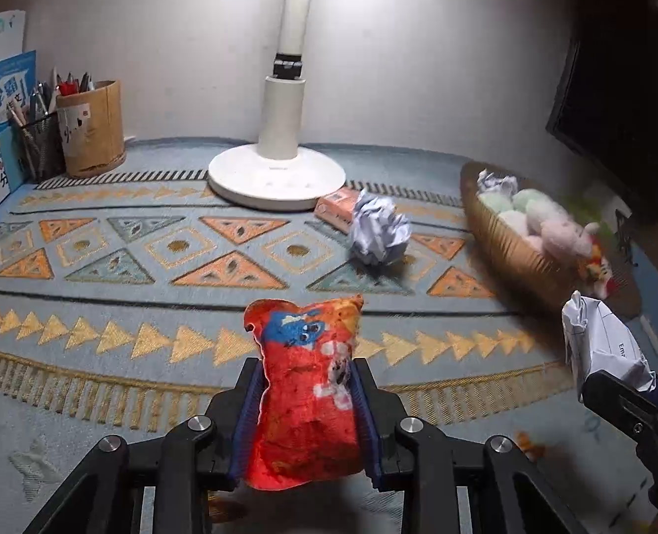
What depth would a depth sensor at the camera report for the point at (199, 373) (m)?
~0.154 m
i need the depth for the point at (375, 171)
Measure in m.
~0.417 m
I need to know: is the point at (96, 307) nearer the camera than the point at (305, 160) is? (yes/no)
yes
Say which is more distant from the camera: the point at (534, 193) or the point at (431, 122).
the point at (431, 122)
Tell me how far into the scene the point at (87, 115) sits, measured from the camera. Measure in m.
~0.248 m
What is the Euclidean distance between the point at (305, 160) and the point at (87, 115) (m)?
~0.289 m
